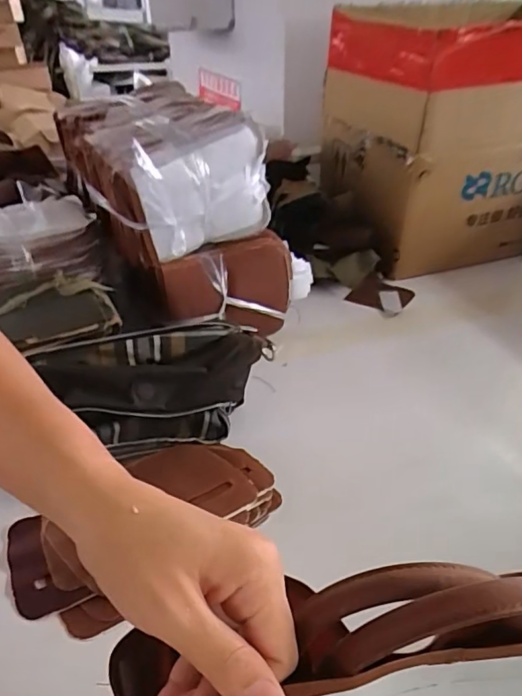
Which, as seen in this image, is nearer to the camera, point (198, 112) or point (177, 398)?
point (177, 398)

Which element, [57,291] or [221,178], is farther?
[221,178]

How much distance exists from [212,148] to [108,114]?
0.20m

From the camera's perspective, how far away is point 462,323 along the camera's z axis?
866 mm

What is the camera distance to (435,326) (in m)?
0.86

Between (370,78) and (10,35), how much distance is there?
1.97 m

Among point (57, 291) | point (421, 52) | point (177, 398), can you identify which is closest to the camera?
point (177, 398)

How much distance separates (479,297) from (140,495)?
85.0 centimetres

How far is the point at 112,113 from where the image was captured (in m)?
0.83

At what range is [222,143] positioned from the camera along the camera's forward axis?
71.8cm

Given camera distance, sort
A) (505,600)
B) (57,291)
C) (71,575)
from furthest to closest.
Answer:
(57,291)
(71,575)
(505,600)

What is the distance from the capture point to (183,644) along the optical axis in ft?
0.57

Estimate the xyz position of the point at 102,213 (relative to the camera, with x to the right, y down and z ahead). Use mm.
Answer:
(-208, -160, 758)

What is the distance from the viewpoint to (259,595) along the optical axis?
184 millimetres

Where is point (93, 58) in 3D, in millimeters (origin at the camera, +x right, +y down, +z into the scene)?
(-706, -1151, 2617)

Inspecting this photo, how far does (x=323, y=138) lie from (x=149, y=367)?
70.7 centimetres

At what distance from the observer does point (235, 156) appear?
2.393 feet

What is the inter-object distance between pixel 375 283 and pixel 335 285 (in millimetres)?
72

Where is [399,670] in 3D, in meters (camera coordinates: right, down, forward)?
(0.057, 0.133, 0.190)

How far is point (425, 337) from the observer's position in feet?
2.75

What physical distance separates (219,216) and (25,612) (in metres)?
0.53

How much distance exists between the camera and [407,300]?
91.2 cm

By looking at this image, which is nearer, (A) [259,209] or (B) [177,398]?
(B) [177,398]
